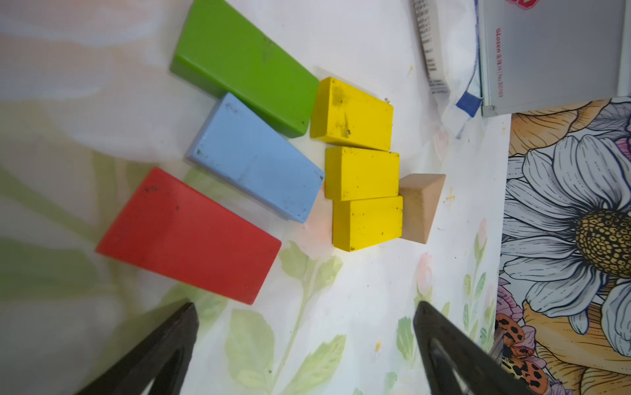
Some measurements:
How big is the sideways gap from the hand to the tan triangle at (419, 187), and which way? Right 8.3 cm
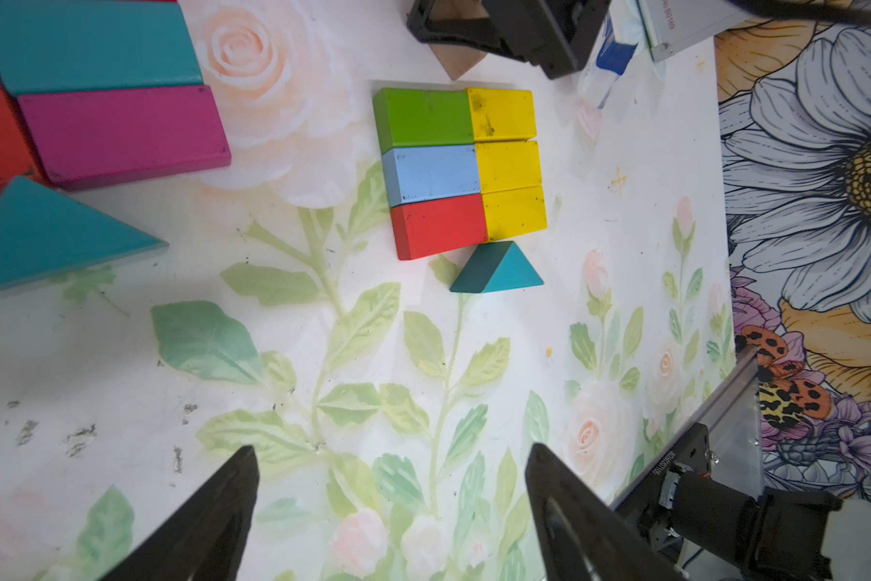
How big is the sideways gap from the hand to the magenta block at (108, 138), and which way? Left 10.8 cm
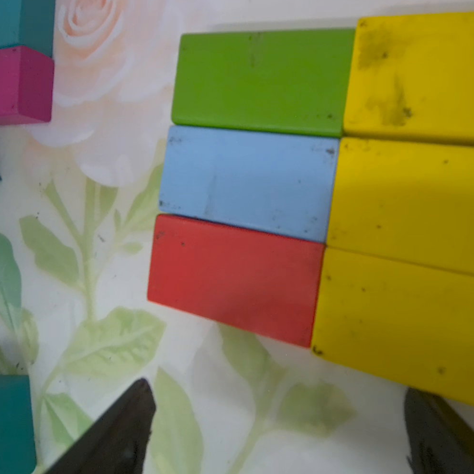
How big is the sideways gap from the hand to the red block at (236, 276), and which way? Left 1.4 cm
